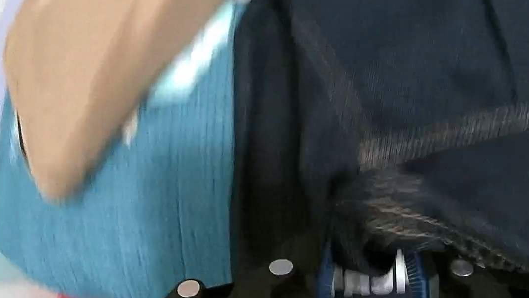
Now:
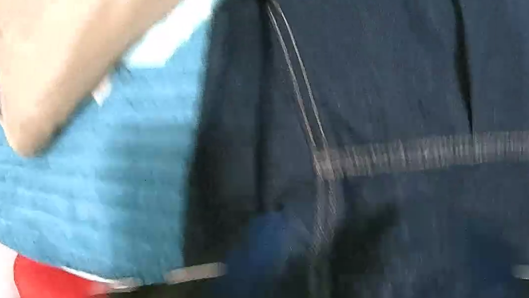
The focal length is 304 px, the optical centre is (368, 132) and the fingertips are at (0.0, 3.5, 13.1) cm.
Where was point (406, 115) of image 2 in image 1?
[448, 96]
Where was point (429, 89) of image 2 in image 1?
[466, 69]
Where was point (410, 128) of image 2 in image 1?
[453, 108]
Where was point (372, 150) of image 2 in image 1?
[419, 132]
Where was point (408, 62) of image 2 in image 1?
[441, 47]
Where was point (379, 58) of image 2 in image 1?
[412, 47]
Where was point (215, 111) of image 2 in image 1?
[252, 129]
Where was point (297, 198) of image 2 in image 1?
[348, 194]
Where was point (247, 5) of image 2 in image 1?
[268, 20]
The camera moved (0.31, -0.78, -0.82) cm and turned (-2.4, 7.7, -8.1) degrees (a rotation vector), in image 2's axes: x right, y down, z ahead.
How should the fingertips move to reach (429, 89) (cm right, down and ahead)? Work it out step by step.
Match in image 1: (466, 69)
Lens distortion: too large to triangulate
Depth ≈ 18.2 cm
Right of the camera = (x - centre x) * depth / focal length = (429 - 368) * 18.2 / 304 = 3.7 cm
Down from the camera = (y - centre y) * depth / focal length = (89 - 132) * 18.2 / 304 = -2.6 cm
From the fingertips = (right, down, depth) - fingertips = (3.7, -2.6, 18.2) - (0.0, 3.5, 13.1) = (3.7, -6.1, 5.1) cm
If I closed now, would that point be between the fingertips? no
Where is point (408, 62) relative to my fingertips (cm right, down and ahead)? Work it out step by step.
Match in image 1: (441, 47)
Lens distortion: too large to triangulate
Depth ≈ 18.5 cm
Right of the camera ≈ 2.5 cm
Down from the camera ≈ -4.4 cm
From the fingertips = (right, down, depth) - fingertips = (2.5, -4.4, 18.5) - (0.0, 3.5, 13.1) = (2.5, -7.9, 5.4) cm
If I closed now, would that point be between the fingertips? no
